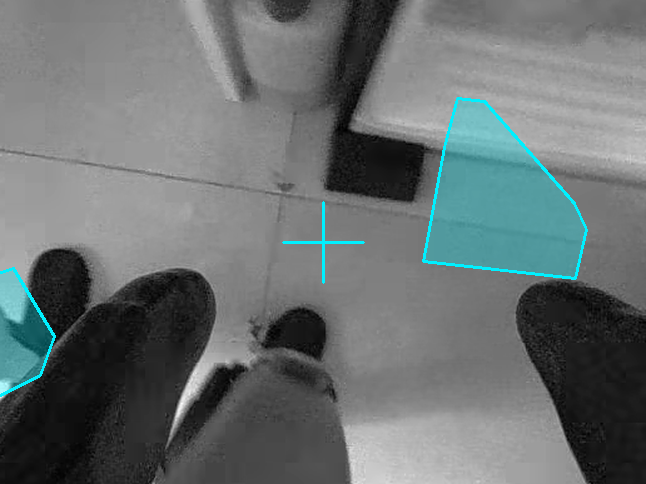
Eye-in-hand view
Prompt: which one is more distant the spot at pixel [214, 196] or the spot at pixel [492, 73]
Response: The spot at pixel [214, 196].

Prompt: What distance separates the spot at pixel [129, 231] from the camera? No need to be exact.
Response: 622 millimetres.

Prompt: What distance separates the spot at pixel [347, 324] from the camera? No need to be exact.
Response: 625 millimetres.

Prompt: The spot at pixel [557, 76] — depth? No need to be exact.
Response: 527 millimetres.

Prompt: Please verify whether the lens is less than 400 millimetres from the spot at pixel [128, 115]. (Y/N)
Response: N.

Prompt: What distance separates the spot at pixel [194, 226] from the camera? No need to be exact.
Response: 623 millimetres.

